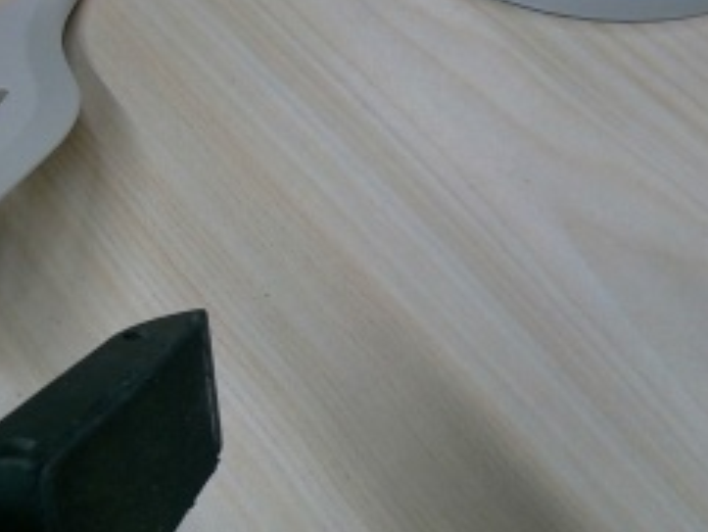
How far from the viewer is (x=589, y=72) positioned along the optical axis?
0.195 metres

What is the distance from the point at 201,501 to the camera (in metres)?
0.166

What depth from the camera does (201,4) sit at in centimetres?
22.1

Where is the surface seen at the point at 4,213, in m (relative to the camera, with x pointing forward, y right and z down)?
(0.202, -0.100, -0.015)

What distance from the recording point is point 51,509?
0.203 feet

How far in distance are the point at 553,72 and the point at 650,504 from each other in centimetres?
13.1

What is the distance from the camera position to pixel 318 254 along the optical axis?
18.5 centimetres

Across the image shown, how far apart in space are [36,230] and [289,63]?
89 millimetres

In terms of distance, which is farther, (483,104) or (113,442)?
(483,104)

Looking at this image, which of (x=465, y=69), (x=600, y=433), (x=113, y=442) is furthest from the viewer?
(x=465, y=69)

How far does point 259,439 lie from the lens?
17.0 centimetres

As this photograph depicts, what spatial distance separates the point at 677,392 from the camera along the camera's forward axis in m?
0.159

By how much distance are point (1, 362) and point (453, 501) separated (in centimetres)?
12.7

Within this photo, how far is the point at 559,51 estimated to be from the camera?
19.8 cm

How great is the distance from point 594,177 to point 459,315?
5.9 cm

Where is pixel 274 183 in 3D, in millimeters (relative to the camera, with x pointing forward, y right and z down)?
(195, -22, -24)

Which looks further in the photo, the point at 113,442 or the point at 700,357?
the point at 700,357

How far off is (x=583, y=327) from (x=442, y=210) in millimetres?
53

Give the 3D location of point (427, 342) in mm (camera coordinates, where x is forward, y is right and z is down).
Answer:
(173, 20, 21)

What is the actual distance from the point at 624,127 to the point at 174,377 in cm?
15.7

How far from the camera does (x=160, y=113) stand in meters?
0.208

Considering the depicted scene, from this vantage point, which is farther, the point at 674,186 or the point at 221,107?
the point at 221,107

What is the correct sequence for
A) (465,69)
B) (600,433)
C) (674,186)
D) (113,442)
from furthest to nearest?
(465,69), (674,186), (600,433), (113,442)
